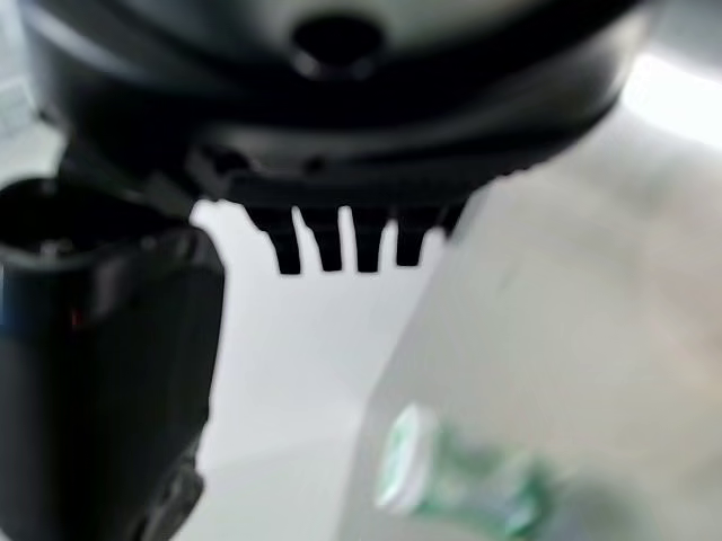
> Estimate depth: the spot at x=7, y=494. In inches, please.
About 2.2 in.
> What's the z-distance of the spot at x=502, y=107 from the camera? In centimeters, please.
About 5.2 cm.
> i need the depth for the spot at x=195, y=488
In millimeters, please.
About 94 mm.
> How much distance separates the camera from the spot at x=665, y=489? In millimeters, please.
About 126 mm.
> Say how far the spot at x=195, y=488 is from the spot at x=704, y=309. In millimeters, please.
About 193 mm.
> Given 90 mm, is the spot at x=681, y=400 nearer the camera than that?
No.
